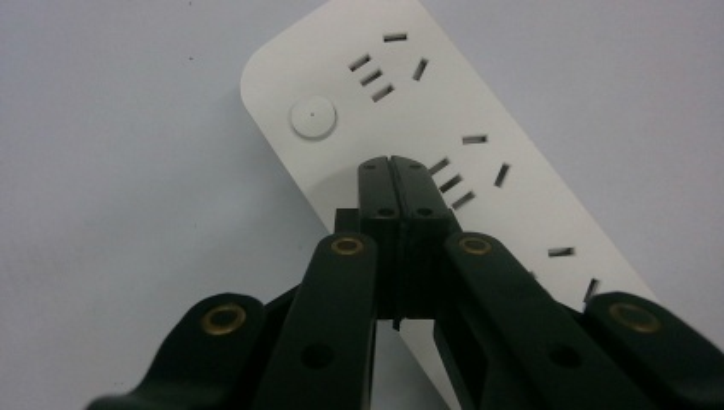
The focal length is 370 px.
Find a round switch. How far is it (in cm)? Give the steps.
Location: (313, 115)
Opposite edges: (291, 117), (335, 117)
Span in the image = 335 − 291 = 44 px
Actual span ≈ 1.4 cm
Depth = focal length × actual span ÷ span in the image = 370 × 1.4 ÷ 44 = 11.8 cm
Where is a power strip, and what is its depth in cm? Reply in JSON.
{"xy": [362, 89], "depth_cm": 11.9}
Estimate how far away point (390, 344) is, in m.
0.136
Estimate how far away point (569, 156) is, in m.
0.144
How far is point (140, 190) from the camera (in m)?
0.150
